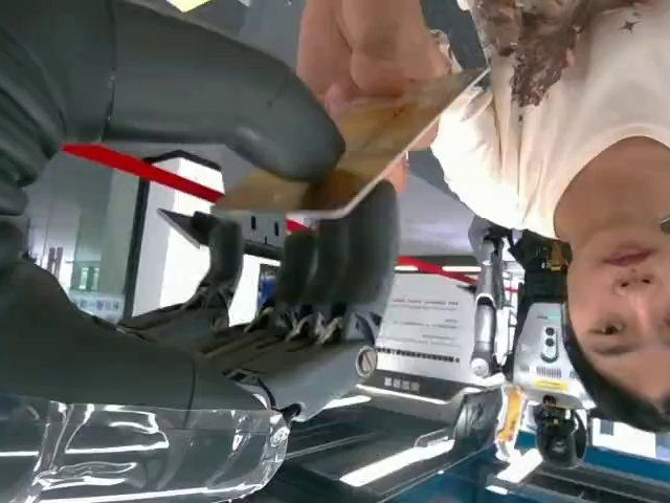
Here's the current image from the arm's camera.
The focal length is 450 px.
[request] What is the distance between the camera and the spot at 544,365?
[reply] 1.7 m
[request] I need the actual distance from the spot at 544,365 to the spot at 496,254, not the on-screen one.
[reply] 0.5 m
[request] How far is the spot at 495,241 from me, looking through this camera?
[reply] 2.0 m
